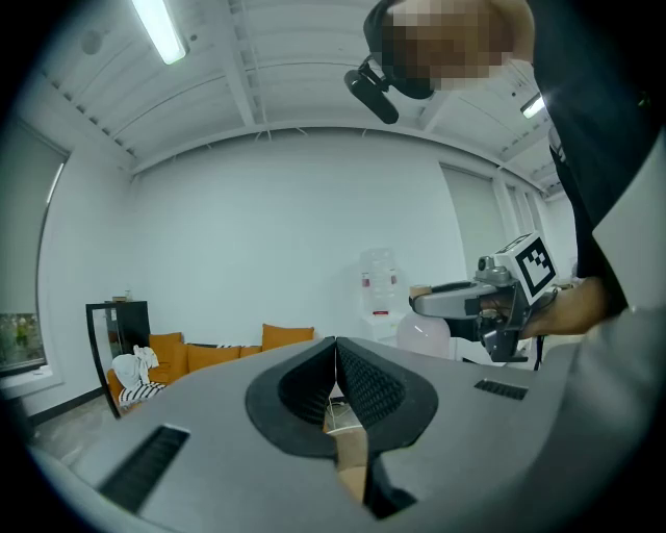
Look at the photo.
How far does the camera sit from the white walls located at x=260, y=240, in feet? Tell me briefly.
Maybe 4.5 ft.
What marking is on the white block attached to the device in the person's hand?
It has a black square marker with a blocky white pattern inside it.
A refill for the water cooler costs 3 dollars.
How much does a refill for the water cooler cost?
A refill for the water cooler costs 3 dollars.
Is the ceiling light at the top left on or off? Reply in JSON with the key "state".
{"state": "on"}
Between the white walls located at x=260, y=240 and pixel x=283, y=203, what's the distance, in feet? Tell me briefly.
Close to 1.4 ft.
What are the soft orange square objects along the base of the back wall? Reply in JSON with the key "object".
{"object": "cushions"}
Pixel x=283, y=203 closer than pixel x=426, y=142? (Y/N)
Y.
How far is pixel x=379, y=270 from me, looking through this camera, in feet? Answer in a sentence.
It's 3.8 ft away.
